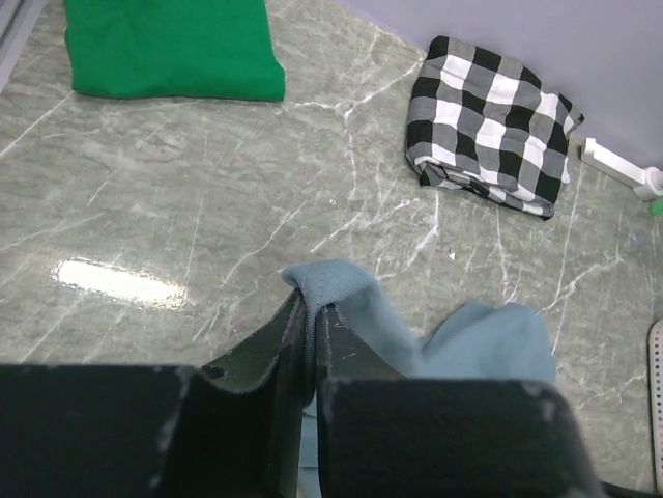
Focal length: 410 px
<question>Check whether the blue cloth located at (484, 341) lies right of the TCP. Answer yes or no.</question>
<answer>yes</answer>
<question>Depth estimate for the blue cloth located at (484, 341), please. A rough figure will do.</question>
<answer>51 centimeters</answer>
